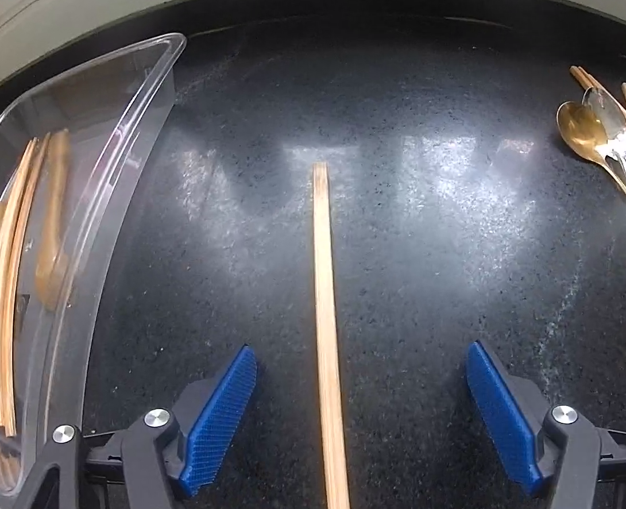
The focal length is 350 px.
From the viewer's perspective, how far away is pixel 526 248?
135 millimetres

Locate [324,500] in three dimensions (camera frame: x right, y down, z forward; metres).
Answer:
(0.001, 0.083, 0.098)

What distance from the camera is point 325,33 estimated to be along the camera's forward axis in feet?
0.824

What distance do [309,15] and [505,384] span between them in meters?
0.325

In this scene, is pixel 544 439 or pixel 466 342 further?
pixel 466 342

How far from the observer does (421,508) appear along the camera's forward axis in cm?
9.2

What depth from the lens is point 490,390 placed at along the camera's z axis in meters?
0.089

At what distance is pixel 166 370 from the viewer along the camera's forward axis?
0.128 metres

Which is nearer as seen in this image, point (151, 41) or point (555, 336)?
point (555, 336)

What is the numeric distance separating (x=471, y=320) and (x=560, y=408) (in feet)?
0.199

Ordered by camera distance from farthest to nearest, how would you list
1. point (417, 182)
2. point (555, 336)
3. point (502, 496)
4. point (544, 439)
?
point (417, 182) > point (555, 336) > point (502, 496) > point (544, 439)

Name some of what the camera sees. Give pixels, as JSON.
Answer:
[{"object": "clear bin", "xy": [150, 72]}]

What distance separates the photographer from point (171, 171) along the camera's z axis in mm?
185

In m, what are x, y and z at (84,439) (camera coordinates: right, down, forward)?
(-0.063, 0.048, 0.070)

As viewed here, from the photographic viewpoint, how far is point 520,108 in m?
0.183

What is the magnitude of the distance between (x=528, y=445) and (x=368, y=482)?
0.060m

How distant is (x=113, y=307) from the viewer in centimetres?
14.6

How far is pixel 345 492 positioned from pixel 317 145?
0.159 meters
